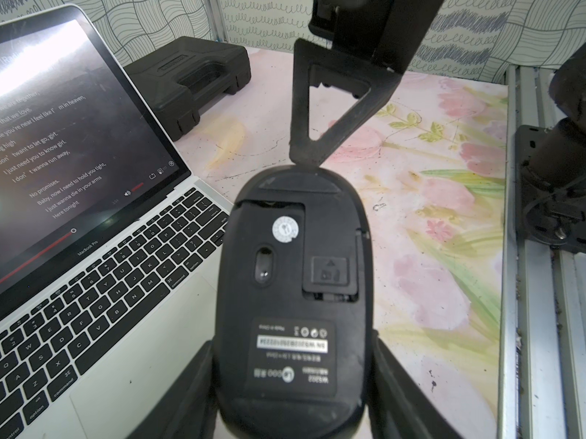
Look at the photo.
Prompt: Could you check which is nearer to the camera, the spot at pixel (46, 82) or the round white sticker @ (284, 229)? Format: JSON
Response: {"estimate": "round white sticker @ (284, 229)"}

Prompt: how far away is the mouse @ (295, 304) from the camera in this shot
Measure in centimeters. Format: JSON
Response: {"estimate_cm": 8.5}

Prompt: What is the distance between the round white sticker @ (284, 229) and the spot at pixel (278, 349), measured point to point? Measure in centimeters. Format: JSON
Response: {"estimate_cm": 3.8}

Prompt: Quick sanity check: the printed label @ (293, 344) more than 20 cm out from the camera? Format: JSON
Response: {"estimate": false}

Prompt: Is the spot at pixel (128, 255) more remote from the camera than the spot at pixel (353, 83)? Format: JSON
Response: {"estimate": true}

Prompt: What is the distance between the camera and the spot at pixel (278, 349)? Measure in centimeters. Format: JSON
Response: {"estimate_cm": 8.0}

